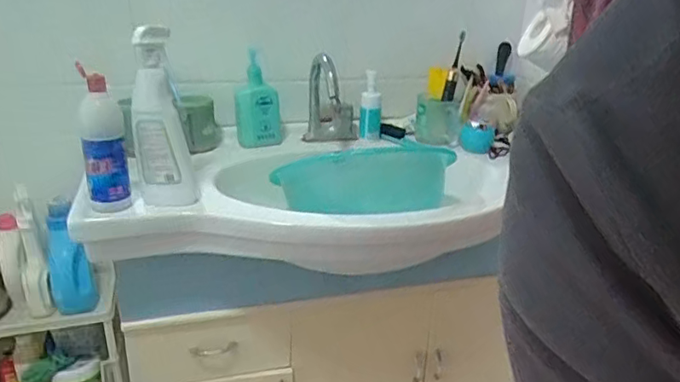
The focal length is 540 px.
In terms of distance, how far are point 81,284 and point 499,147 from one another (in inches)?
36.04

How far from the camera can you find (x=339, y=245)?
85.2 centimetres

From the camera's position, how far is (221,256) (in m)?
0.90

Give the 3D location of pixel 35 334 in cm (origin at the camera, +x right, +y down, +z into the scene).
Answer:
(-62.5, 29.4, 110.9)

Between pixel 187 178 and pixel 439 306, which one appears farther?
pixel 439 306

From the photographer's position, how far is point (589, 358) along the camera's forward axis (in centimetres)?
17.3

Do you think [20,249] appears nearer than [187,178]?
No

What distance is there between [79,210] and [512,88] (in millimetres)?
948

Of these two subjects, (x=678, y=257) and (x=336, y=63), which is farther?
(x=336, y=63)

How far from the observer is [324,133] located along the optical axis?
46.97 inches

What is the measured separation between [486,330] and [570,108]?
3.600 ft

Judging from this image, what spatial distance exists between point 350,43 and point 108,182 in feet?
1.82

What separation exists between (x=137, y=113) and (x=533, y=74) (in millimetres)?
712

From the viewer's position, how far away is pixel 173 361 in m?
1.00

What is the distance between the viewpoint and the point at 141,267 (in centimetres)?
87.3

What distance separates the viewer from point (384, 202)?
0.91 metres

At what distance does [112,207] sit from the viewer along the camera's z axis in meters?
0.82

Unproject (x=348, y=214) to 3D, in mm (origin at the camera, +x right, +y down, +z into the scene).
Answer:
(13, 39, 902)

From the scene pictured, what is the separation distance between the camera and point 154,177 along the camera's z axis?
2.755 feet

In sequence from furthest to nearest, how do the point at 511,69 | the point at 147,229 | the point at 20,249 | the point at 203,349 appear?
1. the point at 511,69
2. the point at 20,249
3. the point at 203,349
4. the point at 147,229

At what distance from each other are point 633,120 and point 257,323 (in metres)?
0.92

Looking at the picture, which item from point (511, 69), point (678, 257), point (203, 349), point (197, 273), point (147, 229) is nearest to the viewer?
point (678, 257)

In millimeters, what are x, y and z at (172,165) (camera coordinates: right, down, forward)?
(-260, -39, 839)
